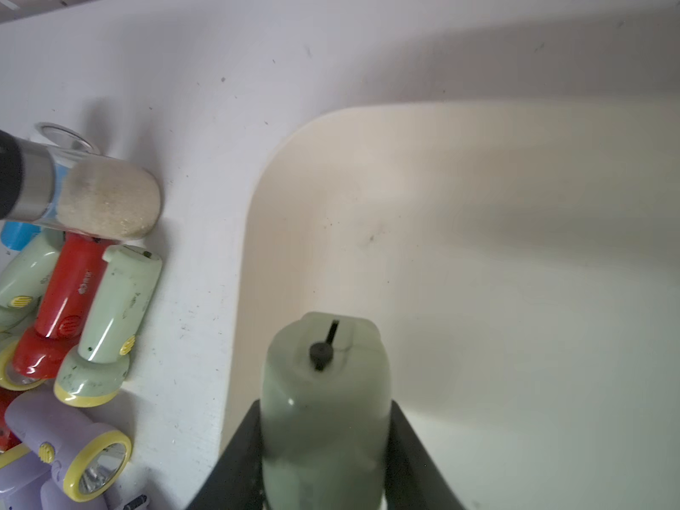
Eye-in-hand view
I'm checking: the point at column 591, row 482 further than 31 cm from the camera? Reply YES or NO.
NO
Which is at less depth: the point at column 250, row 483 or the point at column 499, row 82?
That's the point at column 250, row 483.
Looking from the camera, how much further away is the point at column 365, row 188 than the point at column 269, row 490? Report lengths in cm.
The gap is 11.7 cm.
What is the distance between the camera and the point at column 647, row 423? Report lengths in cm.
Close to 15.1 cm.
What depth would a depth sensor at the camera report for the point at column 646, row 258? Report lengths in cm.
Its depth is about 15.3 cm.
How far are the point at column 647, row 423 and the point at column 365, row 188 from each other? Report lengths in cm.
Straight line: 18.5 cm.
